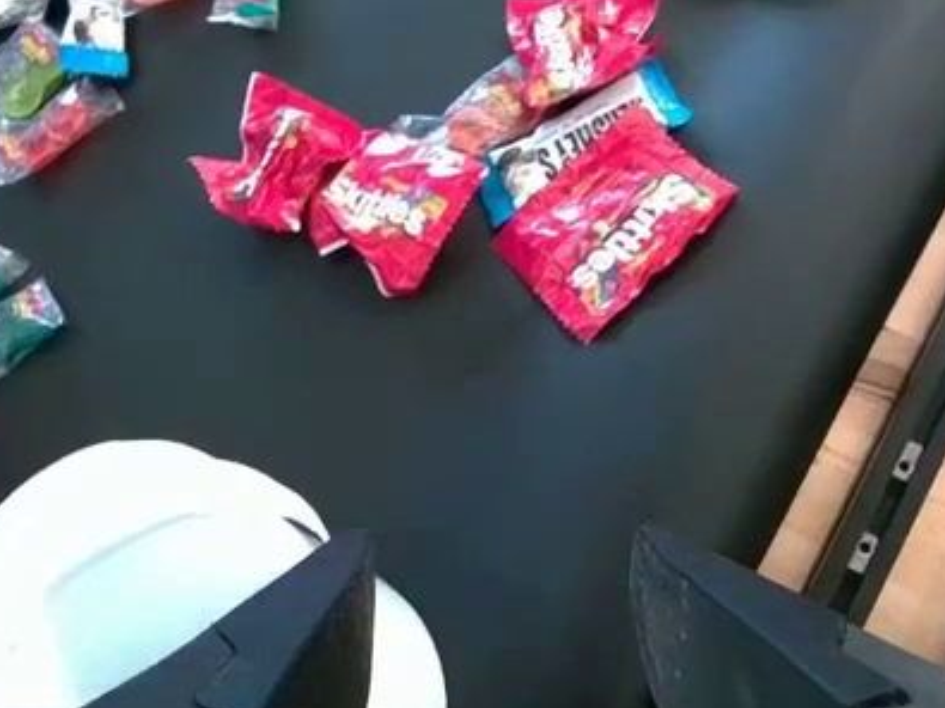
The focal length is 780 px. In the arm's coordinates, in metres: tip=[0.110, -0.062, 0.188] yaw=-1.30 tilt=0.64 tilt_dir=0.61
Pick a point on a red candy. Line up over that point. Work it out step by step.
Red candy: pixel (608, 223)
Where the gripper would land: (590, 590)
Offset right in the image ≈ 0.014 m
Offset up in the image ≈ 0.144 m
Image right, in the arm's axes = (cos(yaw), sin(yaw)) = (cos(-1.30), sin(-1.30)) = (0.267, -0.964)
Image up, in the arm's axes = (-sin(yaw), cos(yaw)) = (0.964, 0.267)
Move = offset right × image right + offset up × image up = 0.014 × (0.267, -0.964) + 0.144 × (0.964, 0.267) = (0.143, 0.025) m
New position = tip + move = (0.110, -0.062) + (0.143, 0.025) = (0.253, -0.037) m
Distance to move = √(0.143² + 0.025²) = 0.145 m
Lined up before moving (within 0.02 m)? 0.145 ≥ 0.02, so no
